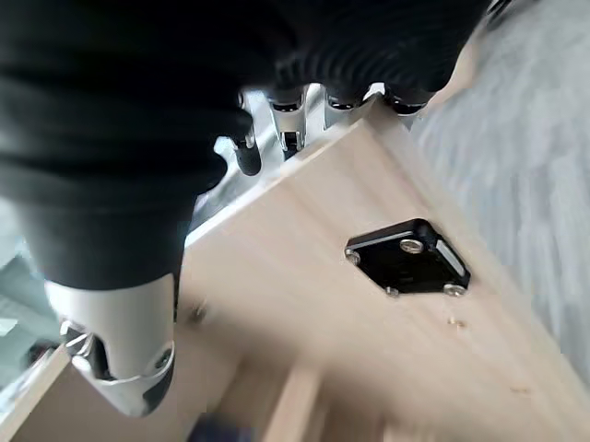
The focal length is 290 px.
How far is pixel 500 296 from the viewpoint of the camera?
0.145 m

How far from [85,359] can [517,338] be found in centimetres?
20.2

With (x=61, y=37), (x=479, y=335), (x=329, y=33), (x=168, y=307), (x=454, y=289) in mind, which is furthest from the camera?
(x=479, y=335)

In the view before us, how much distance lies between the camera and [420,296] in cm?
16.8

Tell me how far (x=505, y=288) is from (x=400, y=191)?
0.077 m

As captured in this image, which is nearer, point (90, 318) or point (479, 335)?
point (90, 318)

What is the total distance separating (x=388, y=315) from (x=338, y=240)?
7.3 centimetres

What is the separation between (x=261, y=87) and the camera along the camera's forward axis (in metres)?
0.078

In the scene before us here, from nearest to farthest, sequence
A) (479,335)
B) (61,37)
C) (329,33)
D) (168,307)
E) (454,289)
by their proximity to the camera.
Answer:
(61,37) < (329,33) < (168,307) < (454,289) < (479,335)

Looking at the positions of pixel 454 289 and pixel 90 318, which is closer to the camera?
pixel 90 318

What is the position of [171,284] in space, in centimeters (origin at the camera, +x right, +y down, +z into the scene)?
(-3.5, 1.6, 9.4)

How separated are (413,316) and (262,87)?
163mm

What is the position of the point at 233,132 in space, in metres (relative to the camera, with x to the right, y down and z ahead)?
(-0.012, -0.027, 0.079)

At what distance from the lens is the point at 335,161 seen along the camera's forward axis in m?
0.123

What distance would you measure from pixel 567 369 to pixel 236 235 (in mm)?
209

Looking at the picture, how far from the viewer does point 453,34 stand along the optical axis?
7.1cm

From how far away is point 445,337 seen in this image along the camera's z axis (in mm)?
180

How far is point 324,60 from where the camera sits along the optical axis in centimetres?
7.3

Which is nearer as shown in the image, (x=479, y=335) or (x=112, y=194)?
(x=112, y=194)

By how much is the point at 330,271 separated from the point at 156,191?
155 millimetres

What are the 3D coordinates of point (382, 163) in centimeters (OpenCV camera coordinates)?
(4.1, -2.8, 11.6)

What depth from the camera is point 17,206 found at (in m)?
0.066

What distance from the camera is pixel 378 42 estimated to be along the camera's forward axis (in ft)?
0.228
